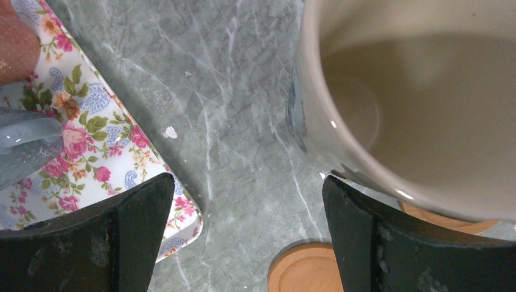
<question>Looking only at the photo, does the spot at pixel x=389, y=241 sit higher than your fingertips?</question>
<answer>No.</answer>
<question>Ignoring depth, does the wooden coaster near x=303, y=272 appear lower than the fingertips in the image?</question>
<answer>Yes.</answer>
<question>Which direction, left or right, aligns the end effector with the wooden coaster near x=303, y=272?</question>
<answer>Right.</answer>
